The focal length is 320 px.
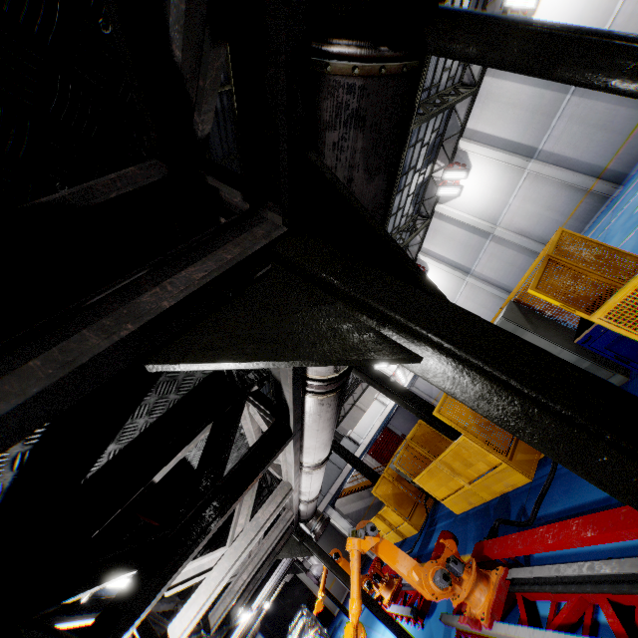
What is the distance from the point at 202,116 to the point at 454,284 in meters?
25.3

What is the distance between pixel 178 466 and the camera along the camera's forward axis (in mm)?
3053

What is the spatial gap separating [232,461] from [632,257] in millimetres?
6667

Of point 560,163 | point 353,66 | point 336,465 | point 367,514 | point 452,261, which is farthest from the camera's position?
point 367,514

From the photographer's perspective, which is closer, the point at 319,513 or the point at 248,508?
the point at 248,508

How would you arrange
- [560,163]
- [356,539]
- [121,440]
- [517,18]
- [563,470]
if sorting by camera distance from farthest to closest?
1. [560,163]
2. [563,470]
3. [356,539]
4. [517,18]
5. [121,440]

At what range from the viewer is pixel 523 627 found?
3.77 m

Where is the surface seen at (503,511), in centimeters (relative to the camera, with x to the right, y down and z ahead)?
(402, 419, 693)

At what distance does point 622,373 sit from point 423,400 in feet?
15.6

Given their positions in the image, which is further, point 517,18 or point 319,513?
point 319,513

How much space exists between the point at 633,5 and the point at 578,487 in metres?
17.9

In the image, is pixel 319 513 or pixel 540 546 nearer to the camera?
pixel 540 546

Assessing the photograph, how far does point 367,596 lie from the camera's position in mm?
6398

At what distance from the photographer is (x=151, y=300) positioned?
3.10 feet

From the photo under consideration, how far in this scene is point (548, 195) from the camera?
675 inches

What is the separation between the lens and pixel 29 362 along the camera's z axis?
0.79 m

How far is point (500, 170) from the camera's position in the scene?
17844 millimetres

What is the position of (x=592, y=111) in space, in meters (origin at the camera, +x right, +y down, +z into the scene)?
(12.28, -9.33, 14.31)

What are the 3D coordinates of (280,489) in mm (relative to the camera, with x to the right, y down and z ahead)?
(-508, 2261, 4219)

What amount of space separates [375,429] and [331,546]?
27.5 ft

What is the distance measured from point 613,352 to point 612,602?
3.12m

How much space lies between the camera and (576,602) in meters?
3.60

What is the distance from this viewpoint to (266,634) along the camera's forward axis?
21.3 metres
